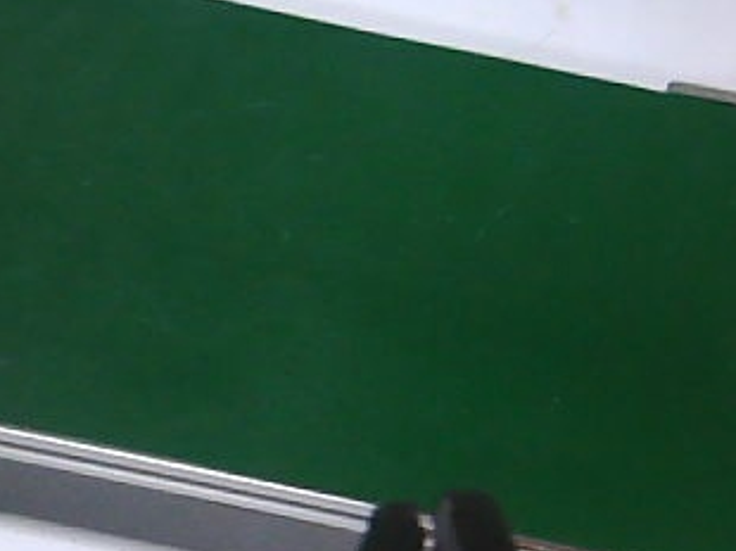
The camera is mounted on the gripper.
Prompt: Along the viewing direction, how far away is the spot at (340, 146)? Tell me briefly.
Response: Around 34.0 cm.

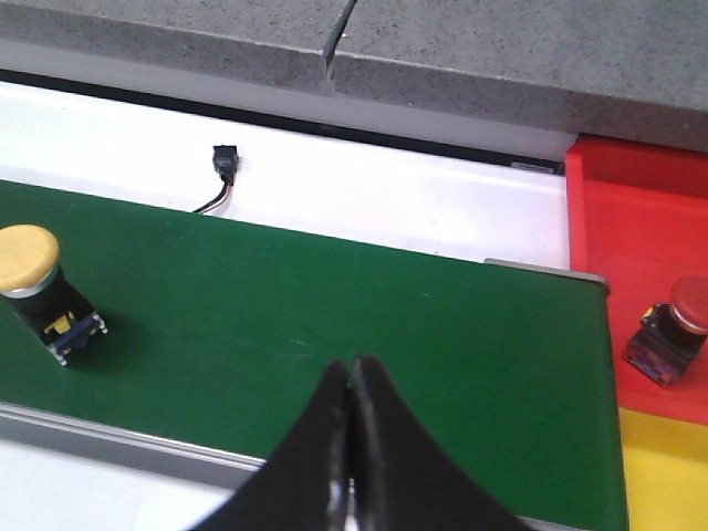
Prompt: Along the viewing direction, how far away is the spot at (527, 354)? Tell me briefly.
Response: Around 31.2 cm.

